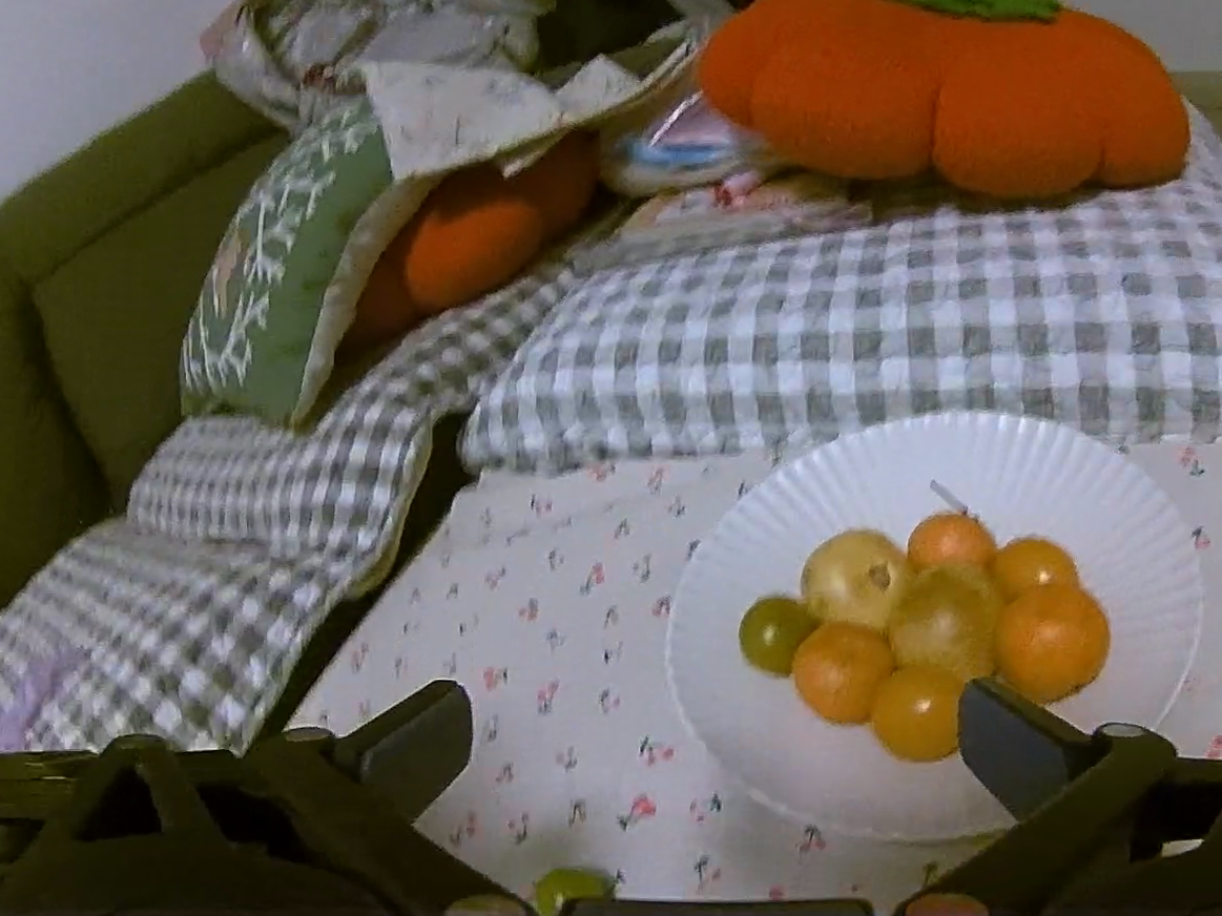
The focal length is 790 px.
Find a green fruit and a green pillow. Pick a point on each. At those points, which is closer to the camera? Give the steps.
Green fruit: at (775, 624), depth ≈ 29.5 cm
Green pillow: at (303, 245), depth ≈ 52.9 cm
Compare the depths: 29.5 < 52.9
Answer: green fruit
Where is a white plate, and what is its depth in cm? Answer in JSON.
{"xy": [1027, 477], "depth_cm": 32.7}
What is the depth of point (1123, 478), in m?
0.29
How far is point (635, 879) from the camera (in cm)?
28.2
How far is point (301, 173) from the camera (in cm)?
55.3
